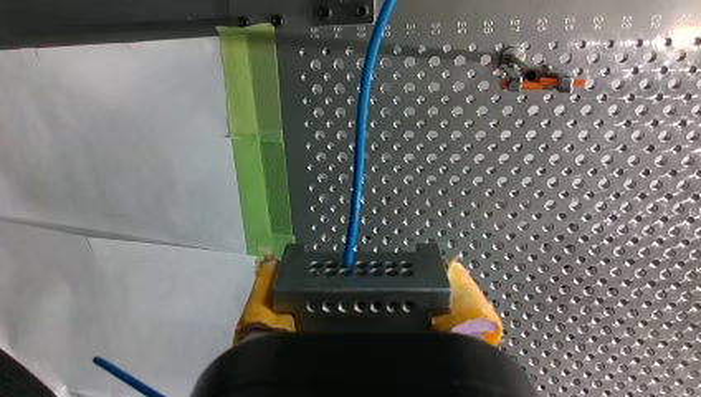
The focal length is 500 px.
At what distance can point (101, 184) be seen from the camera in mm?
514

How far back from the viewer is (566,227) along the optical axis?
0.432m

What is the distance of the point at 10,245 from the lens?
56.8cm

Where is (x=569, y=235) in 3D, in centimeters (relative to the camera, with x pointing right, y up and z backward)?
(18.8, -2.0, -43.4)

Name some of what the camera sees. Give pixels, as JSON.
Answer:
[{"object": "blue cable", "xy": [359, 166]}, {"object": "grey connector block", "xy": [361, 286]}]

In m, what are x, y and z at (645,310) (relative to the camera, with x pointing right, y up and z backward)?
(0.261, -0.087, -0.445)

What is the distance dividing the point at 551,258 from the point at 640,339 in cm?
11.8

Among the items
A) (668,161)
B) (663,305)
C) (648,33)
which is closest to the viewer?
(648,33)

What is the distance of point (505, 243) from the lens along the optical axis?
448 millimetres

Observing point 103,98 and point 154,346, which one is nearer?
point 103,98

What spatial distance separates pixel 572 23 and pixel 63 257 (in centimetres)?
55.6

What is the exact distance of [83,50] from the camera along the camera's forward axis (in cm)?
45.9

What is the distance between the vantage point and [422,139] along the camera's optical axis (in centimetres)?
42.9

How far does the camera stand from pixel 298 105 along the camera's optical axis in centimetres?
43.9

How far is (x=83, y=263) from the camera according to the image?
1.822ft

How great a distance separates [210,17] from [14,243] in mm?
358

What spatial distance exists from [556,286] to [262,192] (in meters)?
0.286
